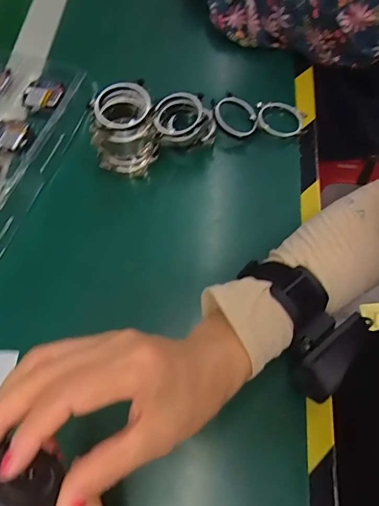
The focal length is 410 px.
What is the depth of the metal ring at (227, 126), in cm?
41.9
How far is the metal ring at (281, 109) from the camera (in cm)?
42.5
